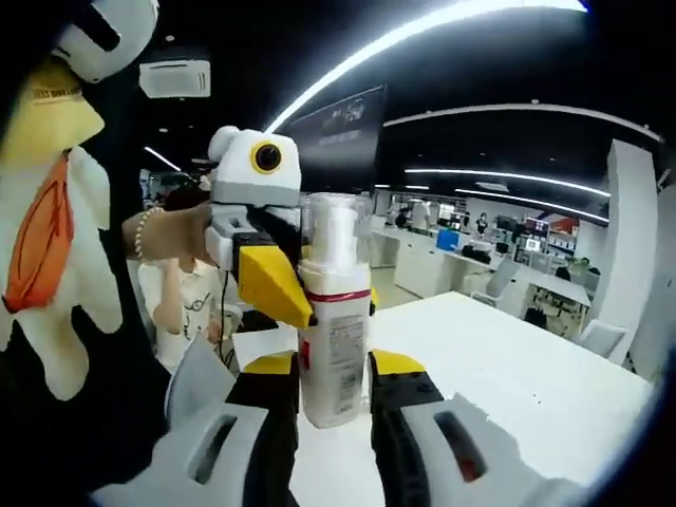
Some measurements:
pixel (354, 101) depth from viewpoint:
0.595 m
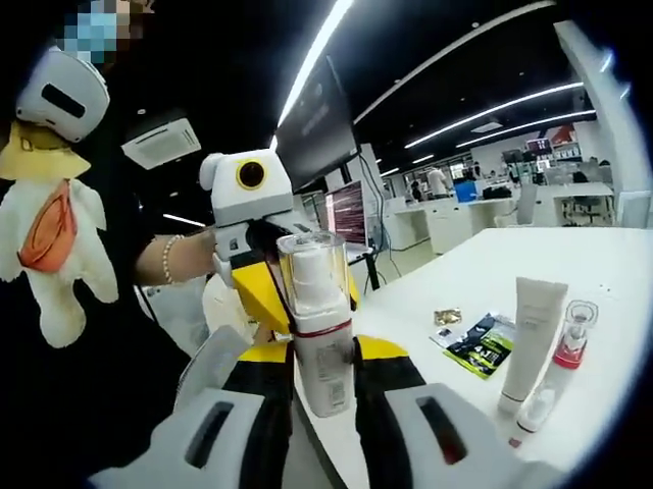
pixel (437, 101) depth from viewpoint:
3.026 m
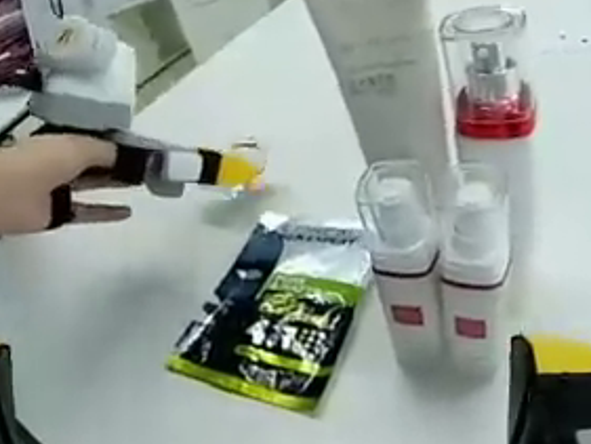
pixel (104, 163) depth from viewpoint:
0.283 m
